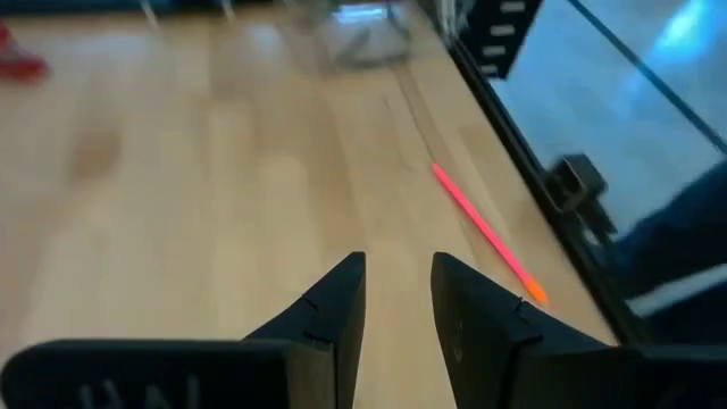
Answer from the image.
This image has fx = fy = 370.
Input: camera to the spot at <82, 245> distance pls
[millimeters] Digits only.
Output: 332
Input: What's the z-distance of the spot at <656, 58> from the camera in millimeters? Digits only.
Output: 2045
Input: What depth does the camera see the spot at <393, 93> at in millimeters? Digits only.
Output: 477
Input: How far away from the viewer does the spot at <710, 114> sit in millimeters? Digits only.
Output: 1810
